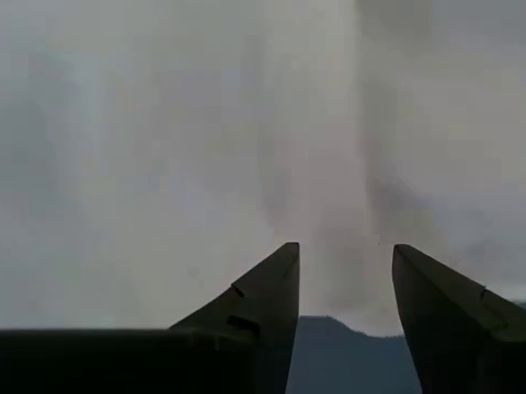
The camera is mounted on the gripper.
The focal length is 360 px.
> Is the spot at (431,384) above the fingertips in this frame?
No.
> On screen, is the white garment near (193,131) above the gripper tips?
Yes.
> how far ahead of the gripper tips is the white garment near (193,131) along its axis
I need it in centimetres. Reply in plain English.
For the fingertips to be even with the white garment, the arm must advance 4.8 cm.
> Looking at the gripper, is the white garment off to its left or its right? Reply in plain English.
To grasp the white garment, the jaws have to slide left.
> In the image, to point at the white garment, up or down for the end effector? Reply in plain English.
For the fingers to point right at the white garment, the wrist-cam view says move up.
